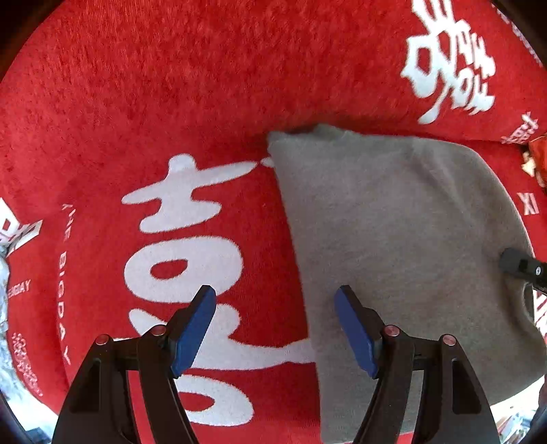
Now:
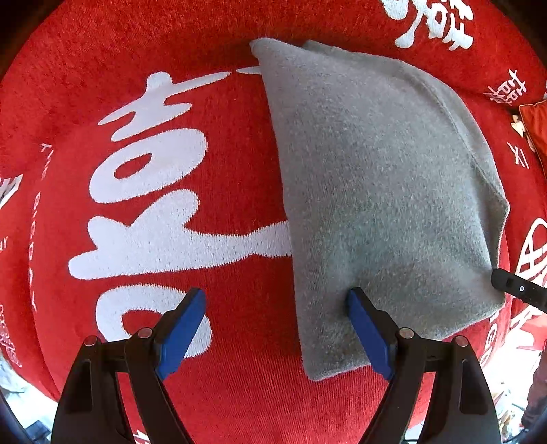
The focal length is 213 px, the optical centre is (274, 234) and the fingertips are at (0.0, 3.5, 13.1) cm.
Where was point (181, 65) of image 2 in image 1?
[204, 148]
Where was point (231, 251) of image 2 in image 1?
[268, 359]
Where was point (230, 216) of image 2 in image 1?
[268, 330]
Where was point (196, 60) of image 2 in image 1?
[219, 144]
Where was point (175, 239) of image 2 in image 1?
[220, 347]
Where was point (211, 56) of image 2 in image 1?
[235, 140]
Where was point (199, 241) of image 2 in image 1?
[242, 350]
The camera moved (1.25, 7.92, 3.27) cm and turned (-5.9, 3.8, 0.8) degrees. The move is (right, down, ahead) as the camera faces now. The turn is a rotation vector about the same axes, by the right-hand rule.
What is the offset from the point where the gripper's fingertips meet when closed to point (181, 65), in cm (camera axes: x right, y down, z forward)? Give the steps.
Match in image 1: (204, 148)
Lens distortion: too large to triangulate
Estimated depth ≈ 17.3 cm
Right of the camera ≈ -11.0 cm
Down from the camera ≈ -20.0 cm
Offset = (right, down, depth) − fingertips = (-11.0, -20.0, 17.3) − (0.0, 3.5, 13.1) = (-11.0, -23.5, 4.2) cm
Between the fingers? no
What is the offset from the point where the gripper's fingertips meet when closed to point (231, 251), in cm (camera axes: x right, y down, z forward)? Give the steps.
Match in image 1: (268, 359)
Lens distortion: too large to triangulate
Estimated depth ≈ 13.7 cm
Right of the camera = (x − centre x) × depth / focal length = (231 − 274) × 13.7 / 213 = -2.8 cm
Down from the camera = (y − centre y) × depth / focal length = (251 − 234) × 13.7 / 213 = 1.1 cm
Offset = (right, down, depth) − fingertips = (-2.8, 1.1, 13.7) − (0.0, 3.5, 13.1) = (-2.8, -2.4, 0.6) cm
Between the fingers? no
